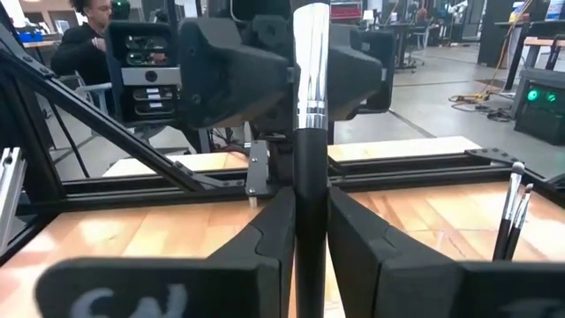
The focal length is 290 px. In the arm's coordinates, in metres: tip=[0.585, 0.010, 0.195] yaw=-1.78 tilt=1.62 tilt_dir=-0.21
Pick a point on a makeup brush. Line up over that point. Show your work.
Makeup brush: at (311, 71)
Spot straight below the gripper: (309, 208)
Offset right in the image ≈ 0.001 m
Offset up in the image ≈ 0.008 m
Image right, in the arm's axes = (cos(yaw), sin(yaw)) = (cos(-1.78), sin(-1.78)) = (-0.208, -0.978)
Image up, in the arm's axes = (-sin(yaw), cos(yaw)) = (0.978, -0.208)
Move = offset right · image right + offset up · image up = 0.001 · (-0.208, -0.978) + 0.008 · (0.978, -0.208) = (0.008, -0.003) m
Target = tip + move = (0.585, 0.010) + (0.008, -0.003) = (0.593, 0.007) m
Length of the move = √(0.008² + (-0.003)²) = 0.009 m
Lined up before moving (within 0.02 m)? 0.009 < 0.02, so yes
